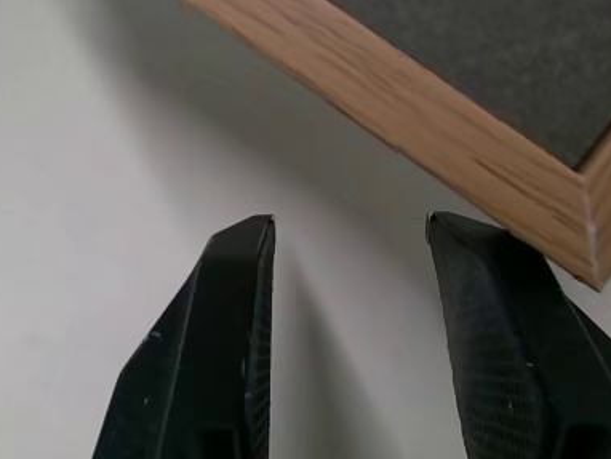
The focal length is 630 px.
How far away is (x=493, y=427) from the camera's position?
0.245 feet

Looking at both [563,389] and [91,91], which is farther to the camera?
[91,91]

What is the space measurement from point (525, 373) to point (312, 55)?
4.3 centimetres

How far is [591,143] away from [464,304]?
0.026 meters

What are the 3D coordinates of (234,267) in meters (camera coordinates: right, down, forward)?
(-0.009, 0.005, 0.079)

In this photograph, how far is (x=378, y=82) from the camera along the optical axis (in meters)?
0.076

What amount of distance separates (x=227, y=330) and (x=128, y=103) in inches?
2.98

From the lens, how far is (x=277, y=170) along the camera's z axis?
0.413ft

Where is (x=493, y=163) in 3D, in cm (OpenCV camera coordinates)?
(2.3, -0.8, 7.6)

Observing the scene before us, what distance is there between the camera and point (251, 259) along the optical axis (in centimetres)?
8.0

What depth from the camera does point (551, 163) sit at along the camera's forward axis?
0.076 metres

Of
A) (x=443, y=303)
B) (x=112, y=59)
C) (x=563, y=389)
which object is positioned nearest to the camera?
(x=563, y=389)

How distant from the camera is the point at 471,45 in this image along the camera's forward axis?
0.078 metres

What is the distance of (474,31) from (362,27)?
14mm

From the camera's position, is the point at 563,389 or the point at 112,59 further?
the point at 112,59

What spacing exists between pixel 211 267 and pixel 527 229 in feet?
0.126

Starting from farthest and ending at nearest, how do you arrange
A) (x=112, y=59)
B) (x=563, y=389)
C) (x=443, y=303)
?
(x=112, y=59) → (x=443, y=303) → (x=563, y=389)

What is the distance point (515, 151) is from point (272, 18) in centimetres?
3.4

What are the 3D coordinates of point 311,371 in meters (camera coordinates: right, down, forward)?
(0.001, 0.026, 0.120)

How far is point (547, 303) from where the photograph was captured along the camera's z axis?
7.1 cm

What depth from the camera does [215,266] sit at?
0.079 metres

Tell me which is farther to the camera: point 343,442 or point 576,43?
point 343,442

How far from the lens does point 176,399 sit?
0.211 ft
